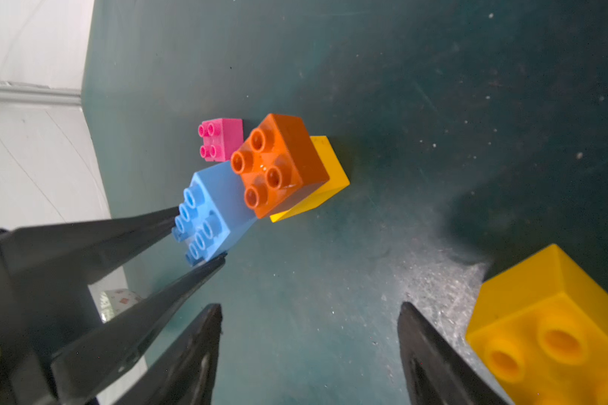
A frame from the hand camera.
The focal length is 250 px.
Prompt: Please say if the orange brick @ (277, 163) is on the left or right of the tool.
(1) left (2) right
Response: 1

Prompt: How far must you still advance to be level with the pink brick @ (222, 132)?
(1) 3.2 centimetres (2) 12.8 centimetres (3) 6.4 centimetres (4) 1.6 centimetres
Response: 2

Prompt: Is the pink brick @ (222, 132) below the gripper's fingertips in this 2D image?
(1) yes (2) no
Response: 2

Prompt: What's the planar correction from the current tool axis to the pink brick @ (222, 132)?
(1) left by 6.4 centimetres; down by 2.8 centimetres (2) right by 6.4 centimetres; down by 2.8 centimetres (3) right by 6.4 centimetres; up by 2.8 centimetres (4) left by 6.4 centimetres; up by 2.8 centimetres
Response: 4

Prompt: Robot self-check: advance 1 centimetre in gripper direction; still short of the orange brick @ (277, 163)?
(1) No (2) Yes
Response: 2

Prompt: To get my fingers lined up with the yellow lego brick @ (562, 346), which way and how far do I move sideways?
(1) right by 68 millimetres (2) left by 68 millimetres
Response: 1

